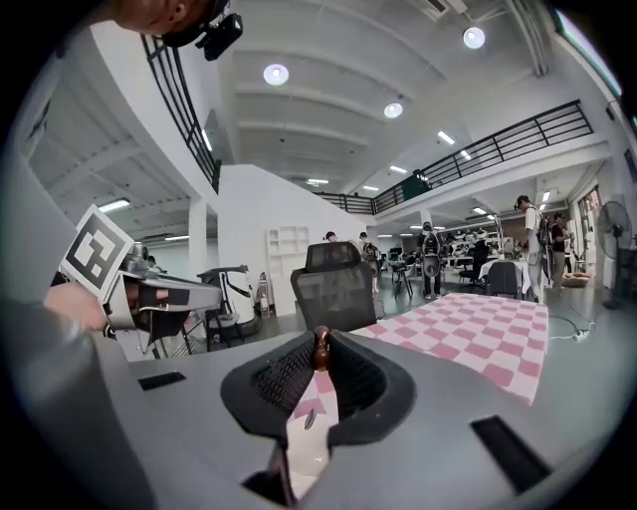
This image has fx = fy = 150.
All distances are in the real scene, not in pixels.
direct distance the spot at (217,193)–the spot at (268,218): 1.63 m.
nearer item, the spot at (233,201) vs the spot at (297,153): The spot at (233,201).
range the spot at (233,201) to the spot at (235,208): 0.21 m.
